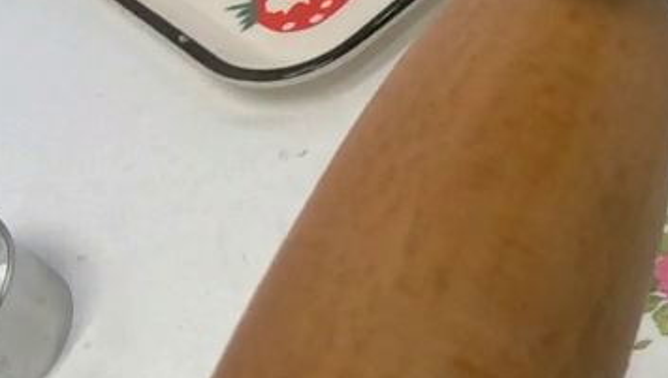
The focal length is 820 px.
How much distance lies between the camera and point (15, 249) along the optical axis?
0.301 meters

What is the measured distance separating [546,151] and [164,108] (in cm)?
32.2

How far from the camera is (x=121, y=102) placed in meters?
0.384

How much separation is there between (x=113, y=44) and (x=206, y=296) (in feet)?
0.513

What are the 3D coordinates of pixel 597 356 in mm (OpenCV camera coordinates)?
(20, 13, 58)

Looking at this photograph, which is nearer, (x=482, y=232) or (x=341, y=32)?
(x=482, y=232)

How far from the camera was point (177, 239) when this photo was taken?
0.327m

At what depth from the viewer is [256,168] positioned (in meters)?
0.335

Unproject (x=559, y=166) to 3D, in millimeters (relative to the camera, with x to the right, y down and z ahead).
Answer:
(18, -2, 63)

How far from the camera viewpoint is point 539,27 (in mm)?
71

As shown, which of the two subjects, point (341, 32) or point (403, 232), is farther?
point (341, 32)

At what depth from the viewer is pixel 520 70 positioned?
0.225 feet

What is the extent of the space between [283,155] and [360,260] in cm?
27.7

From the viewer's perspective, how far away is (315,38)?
1.192ft

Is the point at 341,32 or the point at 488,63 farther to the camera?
the point at 341,32

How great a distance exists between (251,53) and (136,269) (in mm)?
106

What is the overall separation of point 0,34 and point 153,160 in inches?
5.33

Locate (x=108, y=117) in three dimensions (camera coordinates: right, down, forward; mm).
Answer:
(-93, -29, 381)

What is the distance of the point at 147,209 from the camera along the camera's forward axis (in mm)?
341

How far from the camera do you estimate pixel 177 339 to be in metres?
0.299
